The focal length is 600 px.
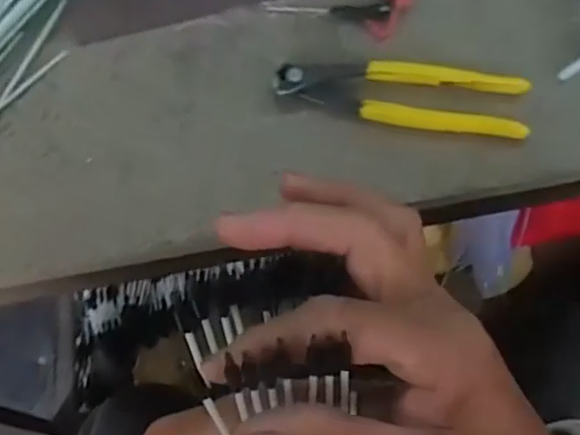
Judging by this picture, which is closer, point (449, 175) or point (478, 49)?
point (449, 175)

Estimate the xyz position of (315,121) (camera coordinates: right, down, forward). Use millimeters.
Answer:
(17, -64, 399)

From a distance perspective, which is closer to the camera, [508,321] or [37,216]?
[37,216]

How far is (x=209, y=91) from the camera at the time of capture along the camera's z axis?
0.417 meters

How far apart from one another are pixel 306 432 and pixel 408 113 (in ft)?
0.855

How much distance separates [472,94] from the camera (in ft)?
1.305

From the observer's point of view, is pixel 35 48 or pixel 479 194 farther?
pixel 35 48

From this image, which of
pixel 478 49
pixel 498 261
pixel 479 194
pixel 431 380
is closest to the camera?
pixel 431 380

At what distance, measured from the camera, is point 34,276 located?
371mm

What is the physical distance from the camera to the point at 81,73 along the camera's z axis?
0.436 m

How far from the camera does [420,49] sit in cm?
41.7

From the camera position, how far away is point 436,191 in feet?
1.213

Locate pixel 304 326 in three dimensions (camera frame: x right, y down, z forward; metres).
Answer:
(0.004, 0.032, 0.176)

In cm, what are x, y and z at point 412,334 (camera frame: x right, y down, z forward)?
(3.6, 3.5, 17.7)

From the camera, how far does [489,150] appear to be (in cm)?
38.2

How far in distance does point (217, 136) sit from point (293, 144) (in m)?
0.050

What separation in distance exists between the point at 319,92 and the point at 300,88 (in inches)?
0.50

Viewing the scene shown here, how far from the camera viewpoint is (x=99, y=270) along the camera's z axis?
0.372m

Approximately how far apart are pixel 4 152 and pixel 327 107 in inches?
8.44

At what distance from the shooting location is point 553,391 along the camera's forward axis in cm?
53.4

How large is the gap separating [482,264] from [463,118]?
1.761 ft

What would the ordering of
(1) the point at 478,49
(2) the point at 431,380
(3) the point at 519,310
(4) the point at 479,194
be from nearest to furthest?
(2) the point at 431,380
(4) the point at 479,194
(1) the point at 478,49
(3) the point at 519,310

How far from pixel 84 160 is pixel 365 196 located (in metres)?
0.247
